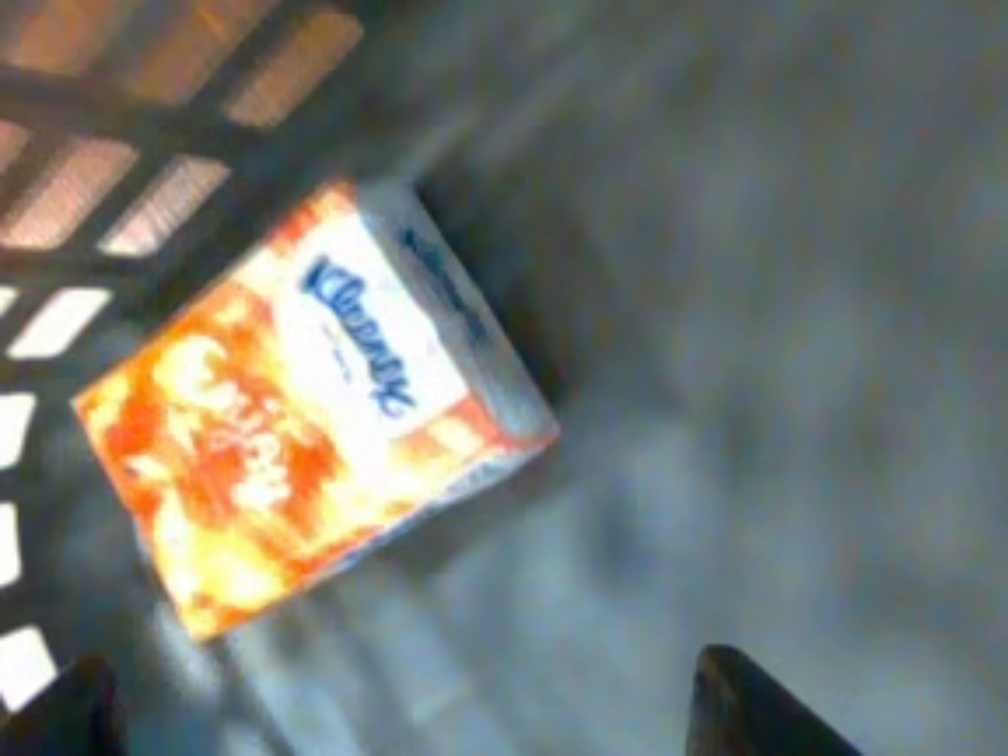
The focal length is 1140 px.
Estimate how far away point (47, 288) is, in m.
0.20
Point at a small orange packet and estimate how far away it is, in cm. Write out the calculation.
Position in the image: (323, 407)
Endpoints: (230, 275), (379, 540)
Apparent size = √((379 - 230)² + (540 - 275)²) = 304 px
Real size ≈ 5.1 cm
Distance from the camera = focal length × real size / apparent size = 1140 × 5.1 / 304 = 19.1 cm
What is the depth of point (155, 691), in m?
0.24
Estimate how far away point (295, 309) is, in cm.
18.9
